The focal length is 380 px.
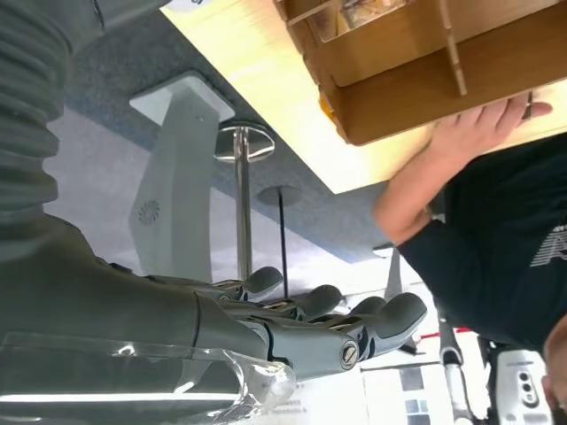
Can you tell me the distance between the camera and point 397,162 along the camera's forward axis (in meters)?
0.633

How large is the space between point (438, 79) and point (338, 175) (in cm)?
37.3

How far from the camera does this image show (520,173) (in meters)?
0.744

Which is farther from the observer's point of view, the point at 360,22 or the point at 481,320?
the point at 481,320

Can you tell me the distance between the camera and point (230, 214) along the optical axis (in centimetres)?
287.2

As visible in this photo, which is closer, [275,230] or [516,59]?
[516,59]

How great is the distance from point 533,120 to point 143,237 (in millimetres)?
1211

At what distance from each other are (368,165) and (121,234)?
2.880 m

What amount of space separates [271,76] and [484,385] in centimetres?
181.9

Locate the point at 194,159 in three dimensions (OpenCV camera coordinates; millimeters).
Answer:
(-335, -201, 1486)

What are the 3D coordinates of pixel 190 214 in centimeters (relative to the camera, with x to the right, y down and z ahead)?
(-33.3, 0.8, 140.4)

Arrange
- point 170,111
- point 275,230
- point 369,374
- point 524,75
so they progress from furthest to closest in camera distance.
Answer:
point 369,374 → point 275,230 → point 170,111 → point 524,75

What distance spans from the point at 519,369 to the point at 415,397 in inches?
160.80

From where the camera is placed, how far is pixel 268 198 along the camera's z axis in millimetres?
2663

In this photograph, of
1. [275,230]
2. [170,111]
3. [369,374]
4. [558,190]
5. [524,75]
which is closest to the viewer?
[524,75]

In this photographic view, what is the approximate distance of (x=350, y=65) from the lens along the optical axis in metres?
0.326

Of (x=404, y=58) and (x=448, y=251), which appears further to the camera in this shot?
(x=448, y=251)

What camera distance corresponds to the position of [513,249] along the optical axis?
2.361 ft

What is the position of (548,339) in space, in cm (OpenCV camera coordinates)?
(51.7, 24.8, 69.8)

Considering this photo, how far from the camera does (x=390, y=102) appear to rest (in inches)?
12.29

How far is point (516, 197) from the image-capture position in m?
0.742

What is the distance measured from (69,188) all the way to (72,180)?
0.389 feet

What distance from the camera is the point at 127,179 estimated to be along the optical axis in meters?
2.287
